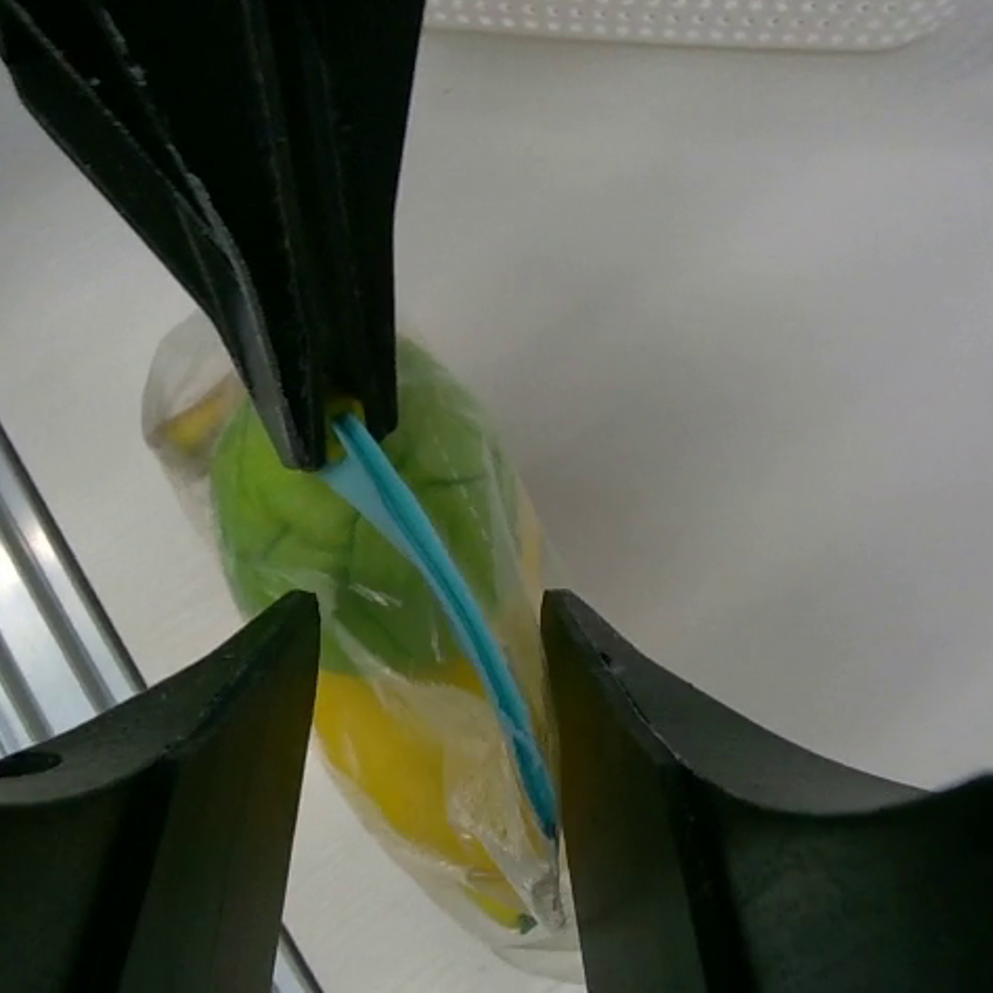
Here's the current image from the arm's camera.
State the distance between the gripper fingertips and the green toy ball at [273, 512].
1. 0.066 m
2. 0.033 m
2
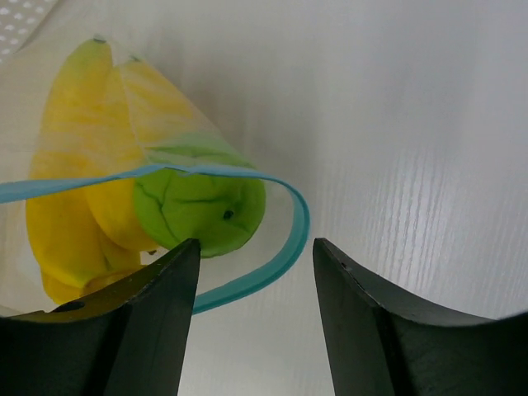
State the distance between the gripper fingertips and the green ball-like fruit at [198, 210].
0.031 m
